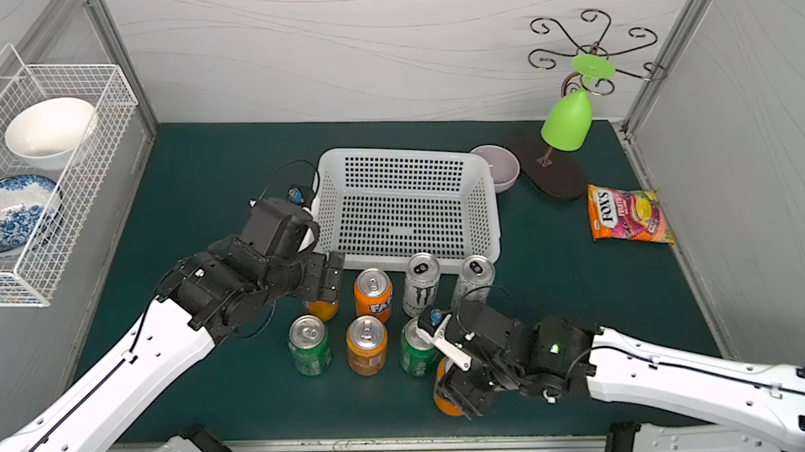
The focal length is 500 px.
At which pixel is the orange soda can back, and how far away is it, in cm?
(368, 335), 78.9 cm
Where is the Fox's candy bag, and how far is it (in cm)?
(614, 214), 104.6 cm
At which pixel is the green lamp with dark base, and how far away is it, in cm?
(560, 173), 114.0 cm
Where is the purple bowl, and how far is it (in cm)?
(505, 164), 112.1 cm
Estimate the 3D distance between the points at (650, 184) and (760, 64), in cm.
61.6
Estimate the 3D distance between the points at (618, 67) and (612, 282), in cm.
41.4
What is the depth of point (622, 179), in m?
1.161
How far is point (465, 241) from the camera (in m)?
1.025
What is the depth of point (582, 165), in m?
1.161
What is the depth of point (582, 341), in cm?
54.7
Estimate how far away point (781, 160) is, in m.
0.835
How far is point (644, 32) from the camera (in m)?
0.943
